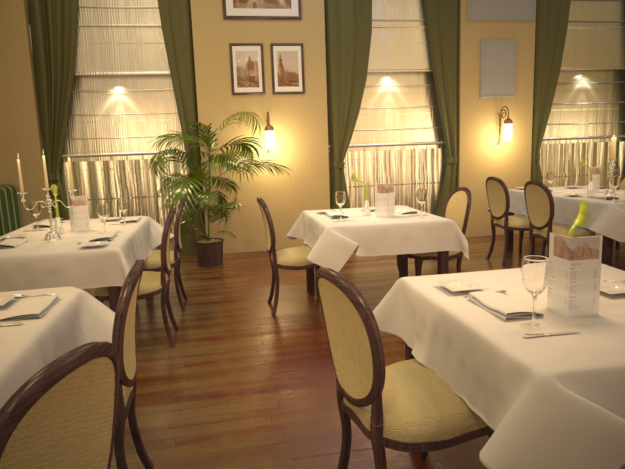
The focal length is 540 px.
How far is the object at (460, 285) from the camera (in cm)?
221.1
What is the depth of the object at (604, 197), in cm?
521.3
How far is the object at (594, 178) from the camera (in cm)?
575.7
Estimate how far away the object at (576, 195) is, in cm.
549.2
